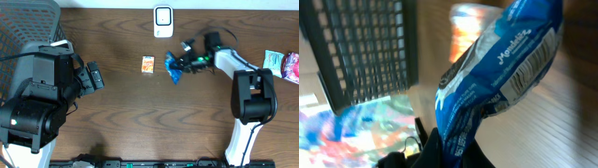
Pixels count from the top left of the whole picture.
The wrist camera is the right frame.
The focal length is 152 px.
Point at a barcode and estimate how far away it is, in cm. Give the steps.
Location: (532, 70)
Opposite edges: (506, 97), (555, 37)
Size in pixels = √((555 − 506)² + (97 − 37)²) = 77 px
Real size ≈ 3.2 cm
Depth = focal length × real size ÷ size in pixels = 152 × 3.2 ÷ 77 = 6.3 cm
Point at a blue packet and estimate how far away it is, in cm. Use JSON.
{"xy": [495, 84], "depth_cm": 6.2}
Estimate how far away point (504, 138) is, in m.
0.168
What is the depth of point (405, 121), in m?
1.087
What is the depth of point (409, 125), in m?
1.117
